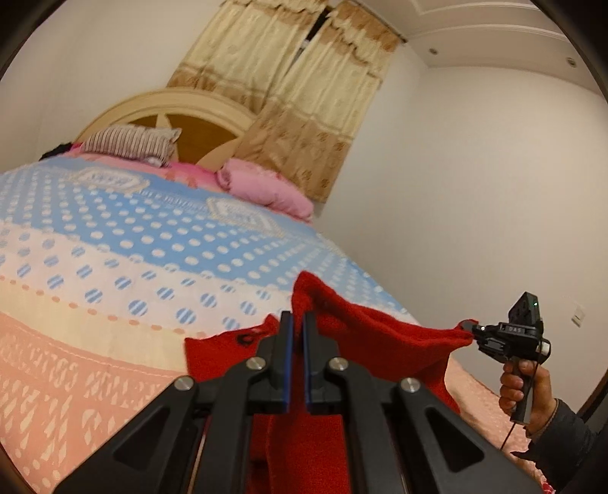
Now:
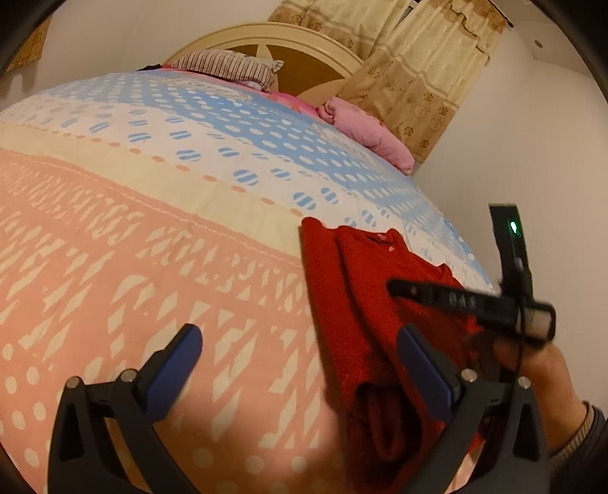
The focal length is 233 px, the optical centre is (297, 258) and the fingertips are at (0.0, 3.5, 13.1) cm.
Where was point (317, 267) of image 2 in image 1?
[197, 376]
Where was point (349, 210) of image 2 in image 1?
[227, 309]
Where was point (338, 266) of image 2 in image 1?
[210, 372]
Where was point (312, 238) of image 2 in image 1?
[191, 354]
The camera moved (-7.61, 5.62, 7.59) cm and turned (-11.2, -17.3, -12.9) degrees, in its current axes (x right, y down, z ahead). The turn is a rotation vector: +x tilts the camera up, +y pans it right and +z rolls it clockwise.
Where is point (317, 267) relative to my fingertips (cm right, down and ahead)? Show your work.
In image 1: (197, 376)
Lens distortion: too large to triangulate
Estimated depth: about 17.2 cm
Right of the camera = (x - centre x) * depth / focal length = (317 - 297) * 17.2 / 233 = 1.5 cm
Down from the camera = (y - centre y) * depth / focal length = (267 - 258) * 17.2 / 233 = 0.7 cm
Offset = (right, down, depth) - fingertips = (1.5, 0.7, 17.2) - (0.0, 3.5, 13.1) = (1.5, -2.8, 4.1) cm
Between the fingers? no
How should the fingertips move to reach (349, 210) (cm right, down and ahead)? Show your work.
In image 1: (227, 309)
Lens distortion: too large to triangulate
Estimated depth: about 30.2 cm
Right of the camera: about 6.8 cm
Down from the camera: about -6.5 cm
Offset = (right, down, depth) - fingertips = (6.8, -6.5, 30.2) - (0.0, 3.5, 13.1) = (6.8, -10.0, 17.1) cm
Between the fingers? no
